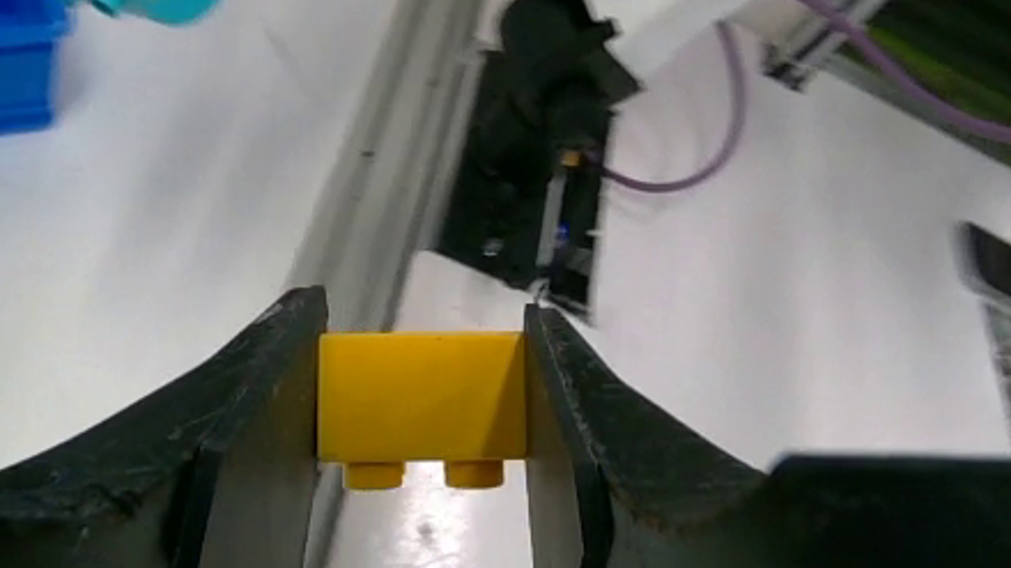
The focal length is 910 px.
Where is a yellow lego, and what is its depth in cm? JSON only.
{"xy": [400, 396], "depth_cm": 13.3}
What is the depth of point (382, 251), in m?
0.575
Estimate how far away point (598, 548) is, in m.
0.069
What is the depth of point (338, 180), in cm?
58.2
